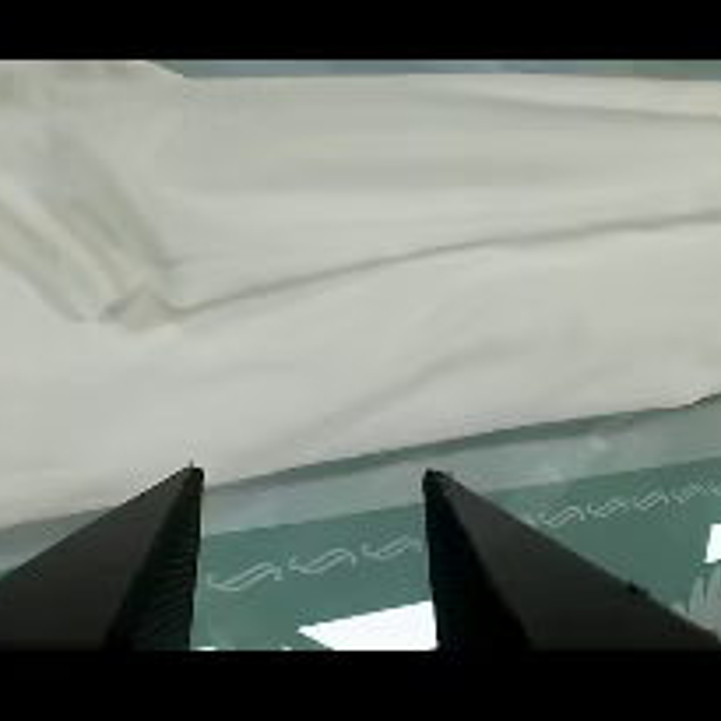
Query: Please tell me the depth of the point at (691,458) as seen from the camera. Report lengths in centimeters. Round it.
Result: Somewhere near 47 centimeters.
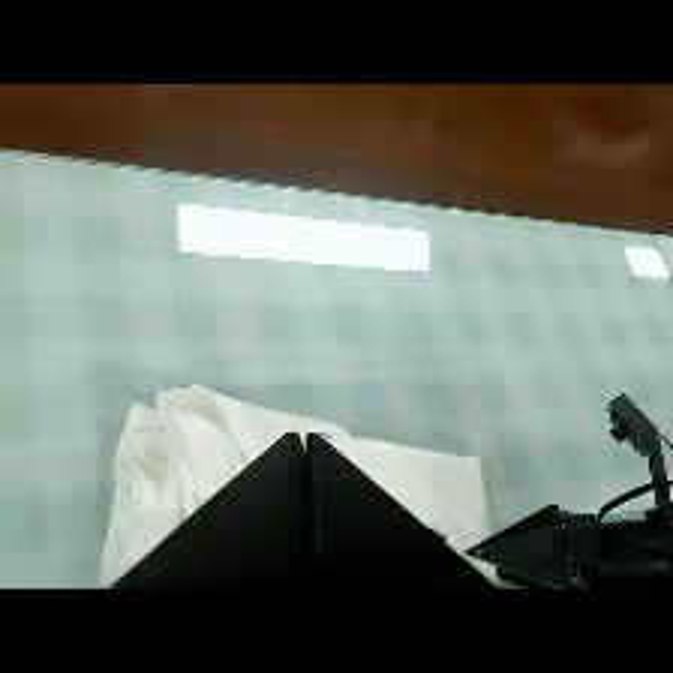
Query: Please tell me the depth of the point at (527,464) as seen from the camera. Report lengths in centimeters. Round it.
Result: Somewhere near 71 centimeters.
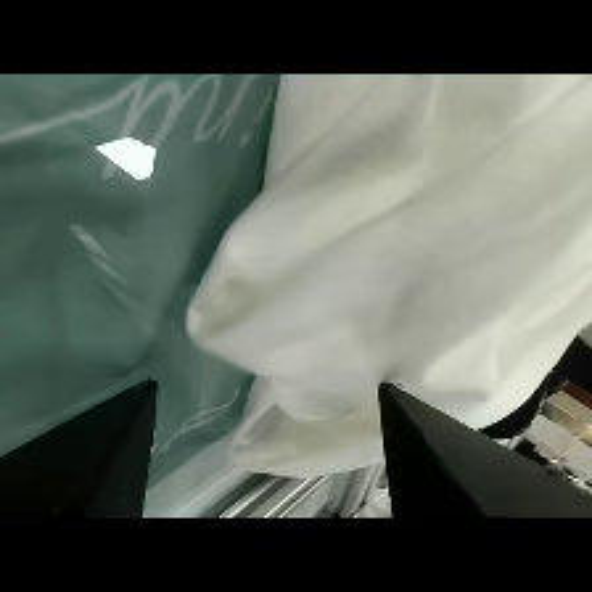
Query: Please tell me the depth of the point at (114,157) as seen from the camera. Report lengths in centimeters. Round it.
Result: Somewhere near 13 centimeters.
